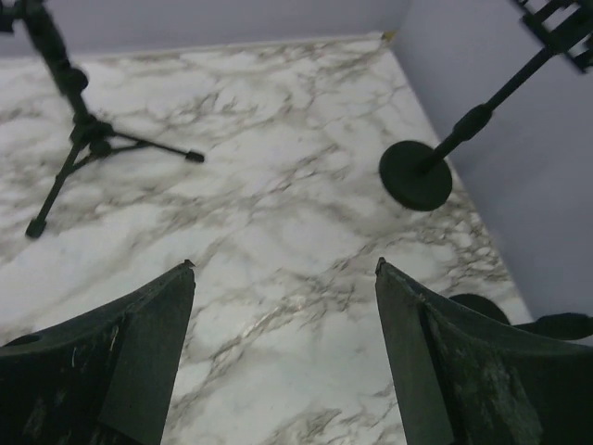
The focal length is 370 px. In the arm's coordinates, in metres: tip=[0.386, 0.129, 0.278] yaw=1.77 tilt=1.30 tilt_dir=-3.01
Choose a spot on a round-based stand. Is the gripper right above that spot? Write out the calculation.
Round-based stand: at (422, 192)
Spot straight below the gripper: (238, 343)
Gap right in the picture ≈ 0.240 m
Gap up in the picture ≈ 0.202 m
Picture right, in the arm's axes = (cos(yaw), sin(yaw)) = (cos(1.77), sin(1.77)) = (-0.198, 0.980)
Picture up, in the arm's axes = (-sin(yaw), cos(yaw)) = (-0.980, -0.198)
Move = gap right × picture right + gap up × picture up = 0.240 × (-0.198, 0.980) + 0.202 × (-0.980, -0.198) = (-0.245, 0.195) m
Target = tip + move = (0.386, 0.129) + (-0.245, 0.195) = (0.141, 0.324) m
Length of the move = √((-0.245)² + 0.195²) = 0.313 m
Lined up (within 0.02 m)? 0.313 ≥ 0.02, so no
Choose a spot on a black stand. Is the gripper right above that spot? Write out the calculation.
Black stand: at (91, 133)
Spot straight below the gripper: (238, 343)
Gap right in the picture ≈ -0.163 m
Gap up in the picture ≈ 0.189 m
Picture right, in the arm's axes = (cos(yaw), sin(yaw)) = (cos(1.77), sin(1.77)) = (-0.198, 0.980)
Picture up, in the arm's axes = (-sin(yaw), cos(yaw)) = (-0.980, -0.198)
Move = gap right × picture right + gap up × picture up = -0.163 × (-0.198, 0.980) + 0.189 × (-0.980, -0.198) = (-0.153, -0.197) m
Target = tip + move = (0.386, 0.129) + (-0.153, -0.197) = (0.233, -0.068) m
Length of the move = √((-0.153)² + (-0.197)²) = 0.249 m
Lined up (within 0.02 m)? 0.249 ≥ 0.02, so no
